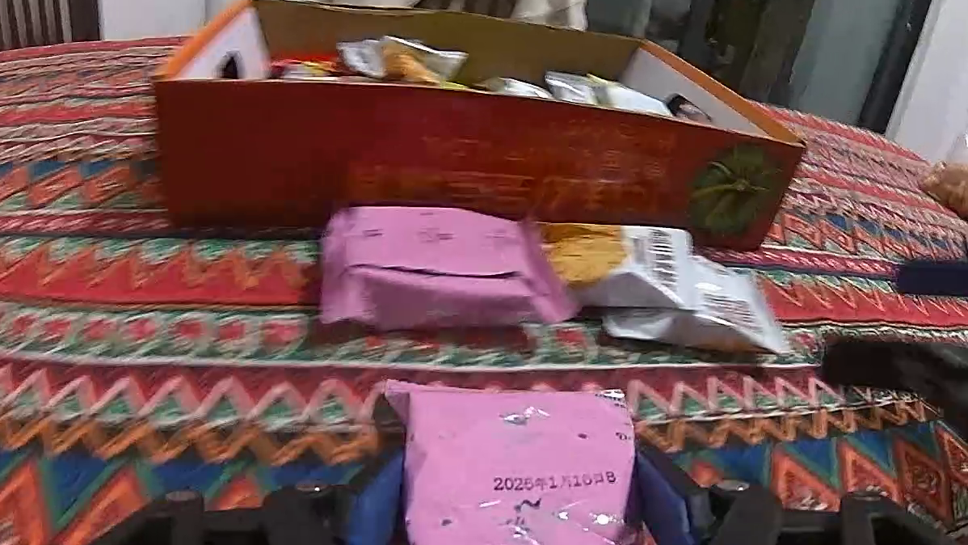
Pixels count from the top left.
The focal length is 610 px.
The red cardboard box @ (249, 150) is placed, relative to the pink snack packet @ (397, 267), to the left in this shot.
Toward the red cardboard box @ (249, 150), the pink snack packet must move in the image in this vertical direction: up.
